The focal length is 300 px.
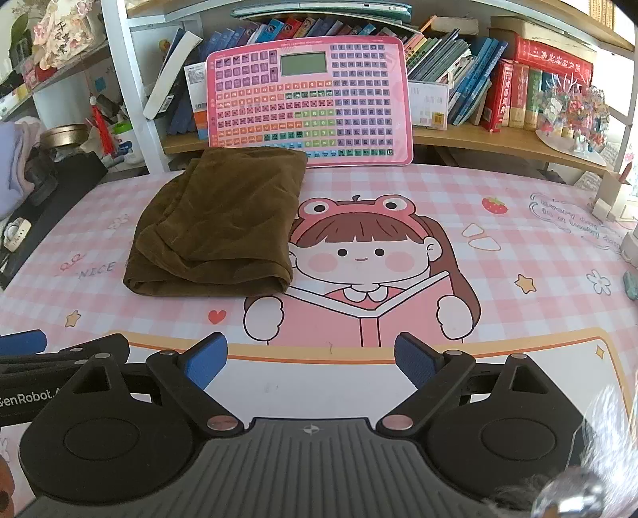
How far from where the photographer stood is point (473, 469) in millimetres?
38

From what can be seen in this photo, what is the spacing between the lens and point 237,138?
41.9cm

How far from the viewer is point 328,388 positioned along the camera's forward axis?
197 mm

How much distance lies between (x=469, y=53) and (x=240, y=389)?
56.3 centimetres

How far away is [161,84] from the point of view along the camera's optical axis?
0.376 metres

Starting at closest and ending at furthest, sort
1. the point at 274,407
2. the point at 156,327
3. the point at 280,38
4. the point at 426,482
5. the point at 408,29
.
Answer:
the point at 426,482, the point at 274,407, the point at 156,327, the point at 408,29, the point at 280,38

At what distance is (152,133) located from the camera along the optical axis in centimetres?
45.0

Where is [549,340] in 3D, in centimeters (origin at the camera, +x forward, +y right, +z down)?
(19.2, 20.9, 6.5)

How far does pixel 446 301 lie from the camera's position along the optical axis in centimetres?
23.8

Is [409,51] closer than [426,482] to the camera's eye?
No

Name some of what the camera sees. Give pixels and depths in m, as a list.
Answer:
- brown garment [223,223]: 0.265 m
- bookshelf [499,140]: 0.410 m
- pink keyboard toy [309,100]: 0.394 m

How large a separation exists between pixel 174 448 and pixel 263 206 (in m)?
0.238

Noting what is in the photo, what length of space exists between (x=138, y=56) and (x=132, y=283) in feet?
1.453

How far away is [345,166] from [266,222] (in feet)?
0.732

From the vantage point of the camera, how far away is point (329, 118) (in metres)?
0.401

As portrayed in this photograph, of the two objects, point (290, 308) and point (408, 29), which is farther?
point (408, 29)

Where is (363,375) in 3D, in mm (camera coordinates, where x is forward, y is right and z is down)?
(201, 38, 78)

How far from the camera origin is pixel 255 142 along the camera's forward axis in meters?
0.420
